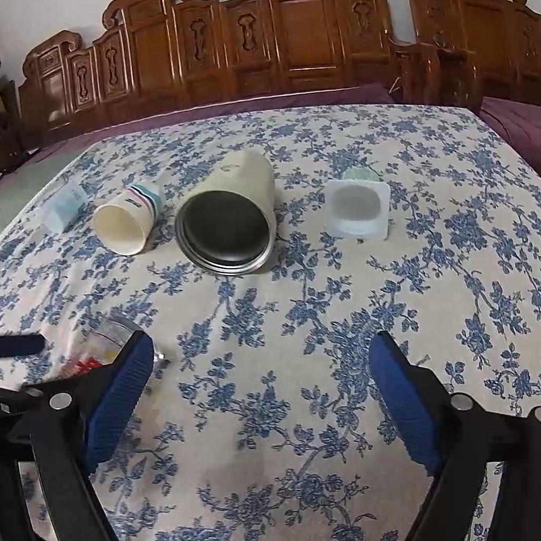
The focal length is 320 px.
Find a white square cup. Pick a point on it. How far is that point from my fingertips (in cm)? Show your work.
Where the fingertips would meet: at (263, 340), depth ≈ 12.9 cm
White square cup: at (357, 208), depth ≈ 30.0 cm
Ahead = object depth - fingertip depth = 30.0 - 12.9 = 17.1 cm
Right of the fingertips ≈ 9.3 cm
Down from the fingertips ≈ -7.9 cm
Total distance = sqrt(ahead^2 + right^2 + down^2) = sqrt(17.1^2 + 9.3^2 + (-7.9)^2) = 21.0 cm
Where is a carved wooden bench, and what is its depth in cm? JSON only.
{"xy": [289, 32], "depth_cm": 109.2}
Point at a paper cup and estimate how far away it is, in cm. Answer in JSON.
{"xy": [126, 219], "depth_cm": 34.2}
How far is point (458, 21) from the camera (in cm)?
87.5
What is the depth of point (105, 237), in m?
0.356
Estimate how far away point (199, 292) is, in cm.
30.0
